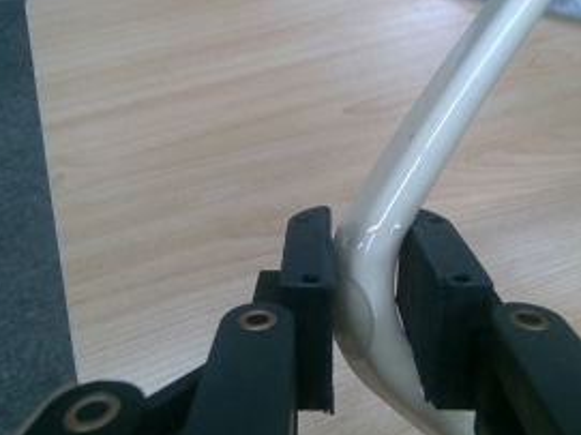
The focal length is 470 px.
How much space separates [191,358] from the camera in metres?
0.20

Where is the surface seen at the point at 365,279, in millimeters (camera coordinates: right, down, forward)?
(15, 12, 90)

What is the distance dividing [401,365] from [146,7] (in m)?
0.30

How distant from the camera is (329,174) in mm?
242

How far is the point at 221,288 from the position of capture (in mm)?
212

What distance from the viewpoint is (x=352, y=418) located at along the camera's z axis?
184 millimetres

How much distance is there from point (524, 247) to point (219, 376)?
0.655 feet

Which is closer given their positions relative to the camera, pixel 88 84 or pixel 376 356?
pixel 376 356

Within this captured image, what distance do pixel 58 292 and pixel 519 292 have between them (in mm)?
829

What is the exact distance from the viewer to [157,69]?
281 mm

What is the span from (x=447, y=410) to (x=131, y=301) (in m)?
0.16

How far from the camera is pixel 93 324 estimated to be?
0.20m

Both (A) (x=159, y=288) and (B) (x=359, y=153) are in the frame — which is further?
(B) (x=359, y=153)

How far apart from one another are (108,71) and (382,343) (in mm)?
254

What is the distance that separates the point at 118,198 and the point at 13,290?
2.460 feet

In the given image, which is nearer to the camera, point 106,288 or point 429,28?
point 106,288

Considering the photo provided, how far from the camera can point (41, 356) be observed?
794mm

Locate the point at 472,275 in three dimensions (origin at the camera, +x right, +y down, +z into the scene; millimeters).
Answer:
(30, 10, 75)

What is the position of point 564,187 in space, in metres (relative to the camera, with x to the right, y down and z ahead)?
(0.144, -0.016, 0.235)

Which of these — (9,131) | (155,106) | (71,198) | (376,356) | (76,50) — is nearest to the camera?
(376,356)

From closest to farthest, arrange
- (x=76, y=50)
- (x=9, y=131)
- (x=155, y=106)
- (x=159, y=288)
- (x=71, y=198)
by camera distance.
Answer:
(x=159, y=288)
(x=71, y=198)
(x=155, y=106)
(x=76, y=50)
(x=9, y=131)

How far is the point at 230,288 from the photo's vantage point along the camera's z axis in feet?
0.69

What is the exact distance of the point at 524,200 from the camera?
0.760 ft
